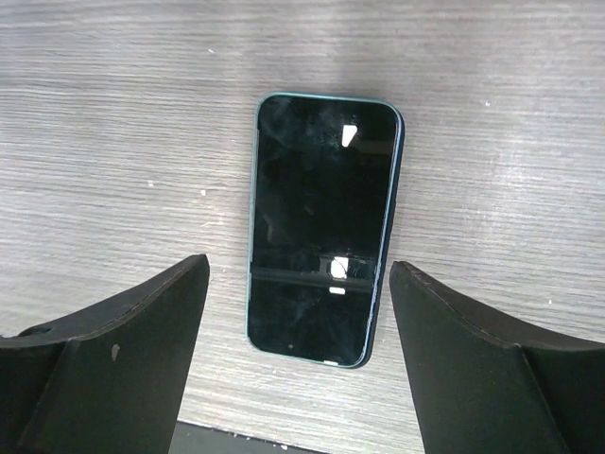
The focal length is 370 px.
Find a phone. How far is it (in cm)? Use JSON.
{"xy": [321, 227], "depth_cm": 19.4}
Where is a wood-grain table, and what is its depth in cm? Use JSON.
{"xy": [112, 142], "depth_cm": 22.2}
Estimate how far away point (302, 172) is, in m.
0.187
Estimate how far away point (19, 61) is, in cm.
22.0
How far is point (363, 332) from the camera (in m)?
0.205
